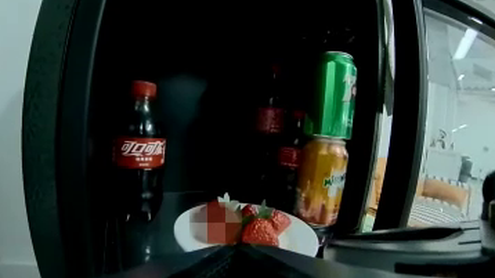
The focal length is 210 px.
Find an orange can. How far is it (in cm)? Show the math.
Pixel: (318, 188)
Edge pixels: (299, 178), (343, 184)
Size in pixels = sqrt((343 - 299)**2 + (184 - 178)**2) = 44 px
Real size ~ 5.8 cm
Distance from the camera = focal length * real size / size in pixels = 210 * 5.8 / 44 = 27.7 cm
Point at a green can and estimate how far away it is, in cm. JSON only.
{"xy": [336, 72], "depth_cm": 23.4}
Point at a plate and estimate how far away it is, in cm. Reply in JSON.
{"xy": [300, 239], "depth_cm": 19.6}
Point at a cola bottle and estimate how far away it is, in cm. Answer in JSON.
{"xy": [140, 144], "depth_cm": 20.6}
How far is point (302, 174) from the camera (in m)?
0.272
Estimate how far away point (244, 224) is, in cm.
19.5
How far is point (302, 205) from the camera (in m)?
0.267
